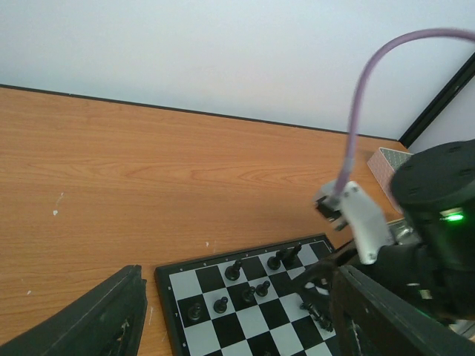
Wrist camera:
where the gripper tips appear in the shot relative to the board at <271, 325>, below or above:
Above
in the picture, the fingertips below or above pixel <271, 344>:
Above
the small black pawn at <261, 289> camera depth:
366 mm
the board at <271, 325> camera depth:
343 mm
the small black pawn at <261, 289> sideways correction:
30 mm right
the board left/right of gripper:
Right
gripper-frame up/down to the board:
231 mm down
